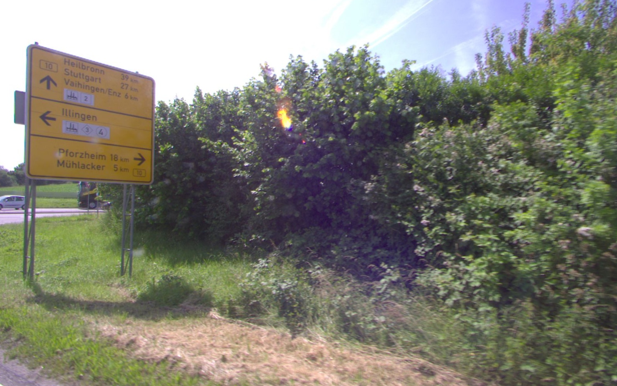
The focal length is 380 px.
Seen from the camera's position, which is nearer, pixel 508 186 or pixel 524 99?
pixel 508 186

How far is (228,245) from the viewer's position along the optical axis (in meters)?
9.44

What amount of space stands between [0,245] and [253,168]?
33.9ft

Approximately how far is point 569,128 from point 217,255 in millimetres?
8359

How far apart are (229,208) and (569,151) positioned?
8.17 m

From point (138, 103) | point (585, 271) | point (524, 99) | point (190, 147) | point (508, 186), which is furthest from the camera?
point (190, 147)

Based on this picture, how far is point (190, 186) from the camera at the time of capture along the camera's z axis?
455 inches

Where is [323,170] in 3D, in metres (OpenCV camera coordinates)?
(0.34, -0.48, 8.15)

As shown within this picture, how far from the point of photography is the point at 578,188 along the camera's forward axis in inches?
174

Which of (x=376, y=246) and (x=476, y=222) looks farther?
(x=376, y=246)

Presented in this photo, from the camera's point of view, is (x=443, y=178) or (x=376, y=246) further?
(x=376, y=246)

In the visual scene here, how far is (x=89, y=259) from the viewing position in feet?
34.9

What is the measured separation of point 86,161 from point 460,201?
24.8 feet

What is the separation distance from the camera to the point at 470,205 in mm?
6152

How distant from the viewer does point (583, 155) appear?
4132mm

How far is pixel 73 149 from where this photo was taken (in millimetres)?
8120

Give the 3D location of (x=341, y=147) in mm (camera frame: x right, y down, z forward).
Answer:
(682, -886, 7658)

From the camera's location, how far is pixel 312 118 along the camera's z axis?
321 inches

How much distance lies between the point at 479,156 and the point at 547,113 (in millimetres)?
1548

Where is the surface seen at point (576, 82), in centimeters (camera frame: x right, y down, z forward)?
(308, -122, 420)

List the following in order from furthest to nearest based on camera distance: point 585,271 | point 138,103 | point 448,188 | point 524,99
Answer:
point 138,103 > point 524,99 > point 448,188 > point 585,271

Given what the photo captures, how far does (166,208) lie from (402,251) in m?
7.45

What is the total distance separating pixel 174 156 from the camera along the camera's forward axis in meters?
10.9
